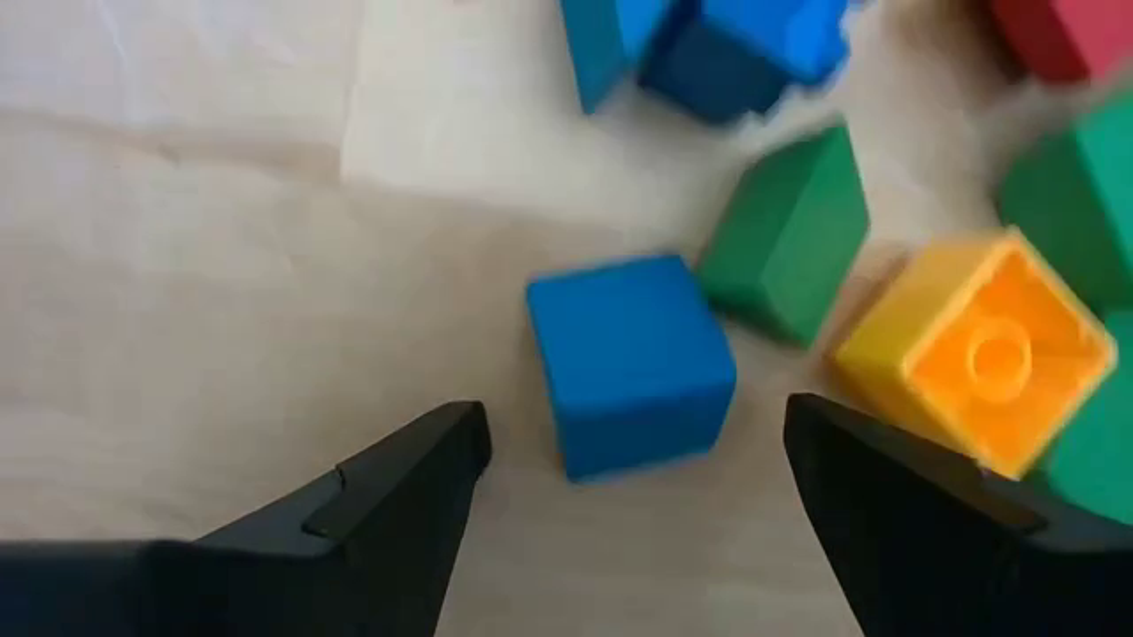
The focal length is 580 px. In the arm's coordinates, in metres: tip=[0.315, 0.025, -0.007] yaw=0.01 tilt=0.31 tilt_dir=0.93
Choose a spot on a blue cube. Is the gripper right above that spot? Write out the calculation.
Blue cube: at (631, 363)
Spot straight below the gripper: (624, 424)
Gap right in the picture ≈ -0.002 m
Gap up in the picture ≈ 0.013 m
Picture right, in the arm's axes = (cos(yaw), sin(yaw)) = (cos(0.01), sin(0.01)) = (1.000, 0.010)
Picture up, in the arm's axes = (-sin(yaw), cos(yaw)) = (-0.010, 1.000)
Move = gap right · picture right + gap up · picture up = -0.002 · (1.000, 0.010) + 0.013 · (-0.010, 1.000) = (-0.002, 0.013) m
Target = tip + move = (0.315, 0.025) + (-0.002, 0.013) = (0.313, 0.038) m
Distance to move = √((-0.002)² + 0.013²) = 0.013 m
Lined up (within 0.02 m)? 0.013 < 0.02, so yes
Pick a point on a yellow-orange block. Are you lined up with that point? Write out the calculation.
Yellow-orange block: at (969, 356)
Spot straight below the gripper: (624, 424)
Gap right in the picture ≈ 0.057 m
Gap up in the picture ≈ 0.013 m
Picture right, in the arm's axes = (cos(yaw), sin(yaw)) = (cos(0.01), sin(0.01)) = (1.000, 0.010)
Picture up, in the arm's axes = (-sin(yaw), cos(yaw)) = (-0.010, 1.000)
Move = gap right · picture right + gap up · picture up = 0.057 · (1.000, 0.010) + 0.013 · (-0.010, 1.000) = (0.057, 0.014) m
Target = tip + move = (0.315, 0.025) + (0.057, 0.014) = (0.372, 0.039) m
Distance to move = √(0.057² + 0.014²) = 0.059 m
Lined up (within 0.02 m)? 0.059 ≥ 0.02, so no
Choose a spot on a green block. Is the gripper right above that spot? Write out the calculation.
Green block: at (786, 230)
Spot straight below the gripper: (624, 424)
Gap right in the picture ≈ 0.022 m
Gap up in the picture ≈ 0.035 m
Picture right, in the arm's axes = (cos(yaw), sin(yaw)) = (cos(0.01), sin(0.01)) = (1.000, 0.010)
Picture up, in the arm's axes = (-sin(yaw), cos(yaw)) = (-0.010, 1.000)
Move = gap right · picture right + gap up · picture up = 0.022 · (1.000, 0.010) + 0.035 · (-0.010, 1.000) = (0.022, 0.035) m
Target = tip + move = (0.315, 0.025) + (0.022, 0.035) = (0.337, 0.060) m
Distance to move = √(0.022² + 0.035²) = 0.041 m
Lined up (within 0.02 m)? 0.041 ≥ 0.02, so no
